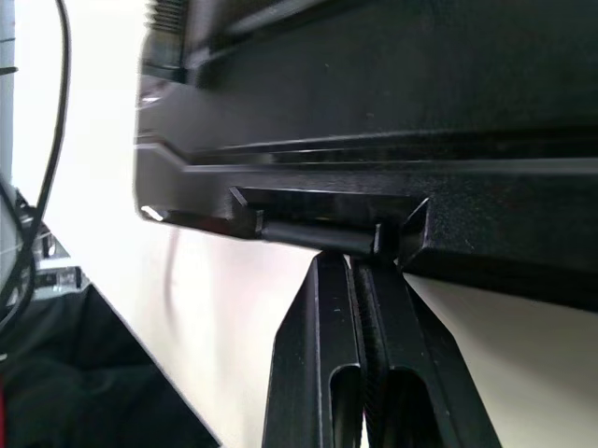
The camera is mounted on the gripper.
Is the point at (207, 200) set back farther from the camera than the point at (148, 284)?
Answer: no
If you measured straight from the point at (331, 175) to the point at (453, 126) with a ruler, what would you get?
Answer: 2.7 centimeters
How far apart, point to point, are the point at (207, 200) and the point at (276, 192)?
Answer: 2.5 centimeters
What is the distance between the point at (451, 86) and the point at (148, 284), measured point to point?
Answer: 18.7 centimeters
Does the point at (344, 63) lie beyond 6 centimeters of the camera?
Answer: yes
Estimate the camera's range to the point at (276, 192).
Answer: 9.0 centimeters
